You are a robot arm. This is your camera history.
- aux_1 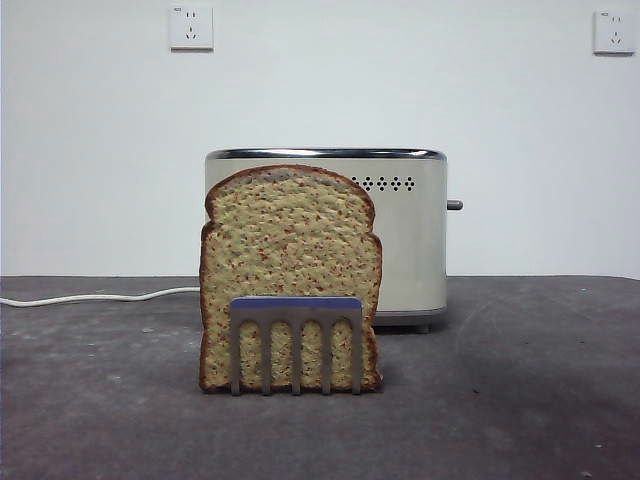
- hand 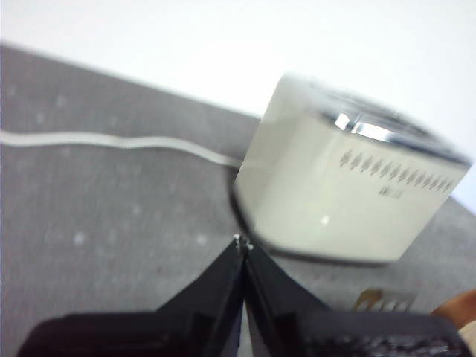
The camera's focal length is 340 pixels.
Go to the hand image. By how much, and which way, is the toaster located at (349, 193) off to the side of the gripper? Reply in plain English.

Centering the tool tip on the toaster located at (349, 193) calls for a sideways translation of 11.3 cm right.

